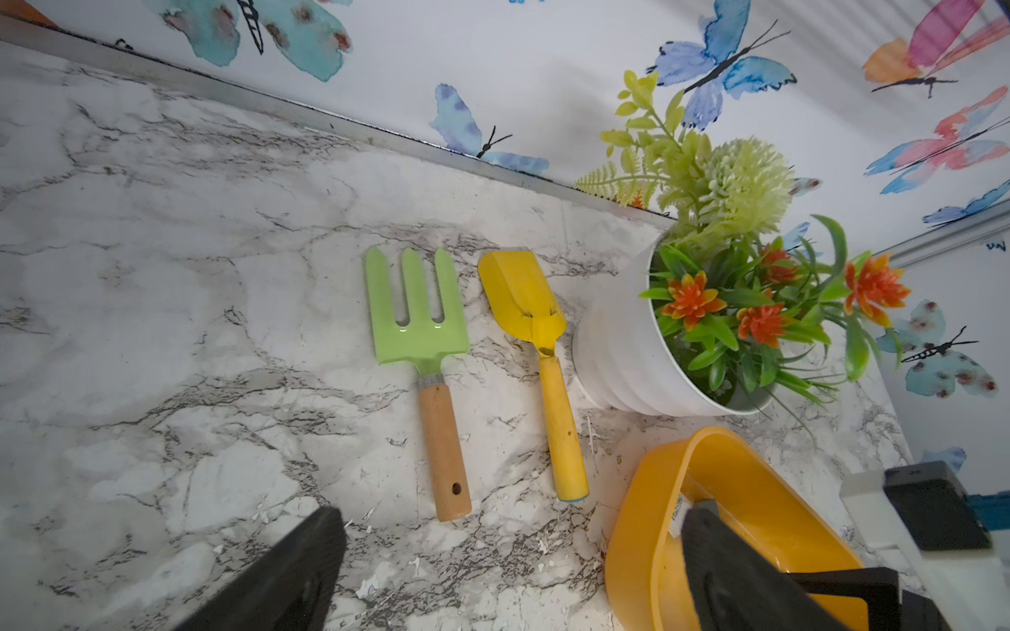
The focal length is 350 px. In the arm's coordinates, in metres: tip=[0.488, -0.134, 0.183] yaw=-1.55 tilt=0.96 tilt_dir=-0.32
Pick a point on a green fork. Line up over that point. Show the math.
Green fork: at (422, 340)
Where the gripper would land: (400, 502)
Error right in the image ≈ 0.002 m
Error up in the image ≈ 0.103 m
Image right, in the arm's axes = (cos(yaw), sin(yaw)) = (cos(-1.55), sin(-1.55)) = (0.021, -1.000)
Image up, in the arm's axes = (-sin(yaw), cos(yaw)) = (1.000, 0.021)
Move = error right × image right + error up × image up = 0.002 × (0.021, -1.000) + 0.103 × (1.000, 0.021) = (0.103, 0.000) m
Target = tip + move = (0.488, -0.134) + (0.103, 0.000) = (0.591, -0.134) m
Length of the move = √(0.103² + 0.000²) = 0.103 m
Lined up before moving (within 0.02 m)? 0.103 ≥ 0.02, so no
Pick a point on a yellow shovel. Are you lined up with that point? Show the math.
Yellow shovel: at (521, 296)
Where the gripper would land: (400, 502)
Error right in the image ≈ 0.075 m
Error up in the image ≈ 0.144 m
Image right, in the arm's axes = (cos(yaw), sin(yaw)) = (cos(-1.55), sin(-1.55)) = (0.021, -1.000)
Image up, in the arm's axes = (-sin(yaw), cos(yaw)) = (1.000, 0.021)
Move = error right × image right + error up × image up = 0.075 × (0.021, -1.000) + 0.144 × (1.000, 0.021) = (0.146, -0.072) m
Target = tip + move = (0.488, -0.134) + (0.146, -0.072) = (0.634, -0.206) m
Length of the move = √(0.146² + (-0.072)²) = 0.163 m
Lined up (within 0.02 m)? 0.163 ≥ 0.02, so no
